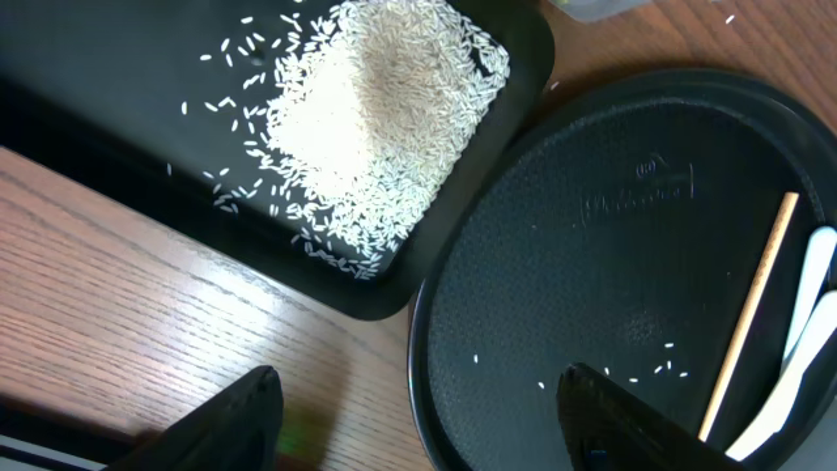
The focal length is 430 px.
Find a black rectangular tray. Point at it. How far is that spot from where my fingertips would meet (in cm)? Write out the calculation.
Where the fingertips would meet: at (417, 387), depth ≈ 9.5 cm
Black rectangular tray: at (79, 118), depth ≈ 22.0 cm
Forward = object depth - fingertip depth = 22.0 - 9.5 = 12.5 cm
Right of the fingertips ≈ -17.8 cm
Down from the fingertips ≈ -9.6 cm
Straight-line distance = √(forward² + right² + down²) = √(12.5² + (-17.8)² + (-9.6)²) = 23.8 cm
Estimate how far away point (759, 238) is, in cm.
31.7
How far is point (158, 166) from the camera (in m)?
0.232
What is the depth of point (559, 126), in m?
0.262
